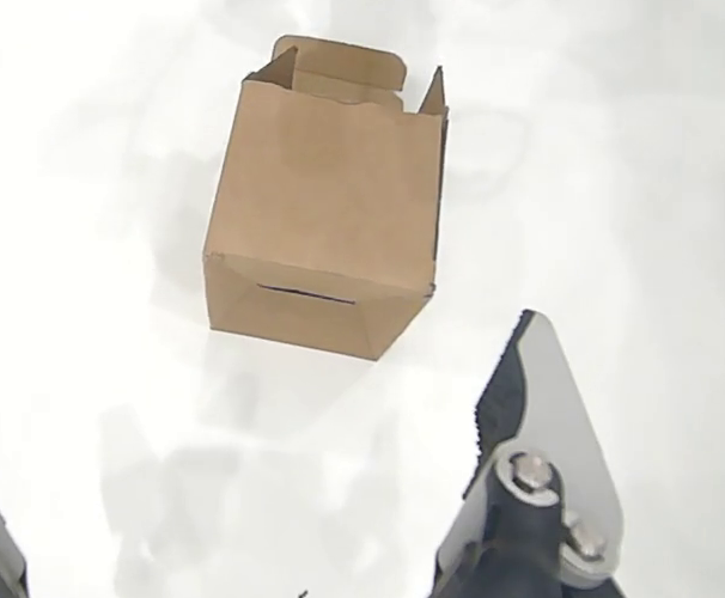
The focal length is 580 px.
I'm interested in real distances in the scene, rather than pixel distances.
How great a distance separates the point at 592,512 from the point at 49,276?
24.9cm

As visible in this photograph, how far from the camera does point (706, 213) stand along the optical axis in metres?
0.36

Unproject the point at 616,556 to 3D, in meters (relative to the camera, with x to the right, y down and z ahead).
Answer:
(0.035, 0.036, 0.089)

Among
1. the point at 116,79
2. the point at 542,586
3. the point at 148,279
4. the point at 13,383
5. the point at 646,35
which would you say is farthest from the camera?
the point at 646,35

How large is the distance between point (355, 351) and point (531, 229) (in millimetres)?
123

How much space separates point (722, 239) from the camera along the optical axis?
0.35 m

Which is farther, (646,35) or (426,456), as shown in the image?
(646,35)

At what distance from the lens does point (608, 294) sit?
0.32 metres

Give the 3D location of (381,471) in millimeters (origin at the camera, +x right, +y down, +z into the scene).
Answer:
(8, 75, 258)

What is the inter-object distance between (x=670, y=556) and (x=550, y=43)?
292mm

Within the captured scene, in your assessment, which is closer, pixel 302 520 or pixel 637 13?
pixel 302 520

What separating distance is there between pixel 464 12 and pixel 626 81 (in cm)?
10.6

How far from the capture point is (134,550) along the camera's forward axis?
0.22m

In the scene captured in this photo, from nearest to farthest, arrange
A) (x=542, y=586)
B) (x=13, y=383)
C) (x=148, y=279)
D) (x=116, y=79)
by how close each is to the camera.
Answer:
(x=542, y=586)
(x=13, y=383)
(x=148, y=279)
(x=116, y=79)

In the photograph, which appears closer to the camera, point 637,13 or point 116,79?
point 116,79

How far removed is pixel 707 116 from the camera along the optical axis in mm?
387

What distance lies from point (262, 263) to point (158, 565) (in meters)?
0.13

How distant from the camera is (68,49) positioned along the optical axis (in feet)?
1.01

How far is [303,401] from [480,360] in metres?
0.09

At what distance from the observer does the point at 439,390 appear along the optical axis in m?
0.28

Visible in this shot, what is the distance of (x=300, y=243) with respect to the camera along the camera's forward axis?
0.20m

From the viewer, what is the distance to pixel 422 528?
0.25 metres

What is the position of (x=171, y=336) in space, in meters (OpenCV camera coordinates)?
(-0.088, 0.018, 0.259)
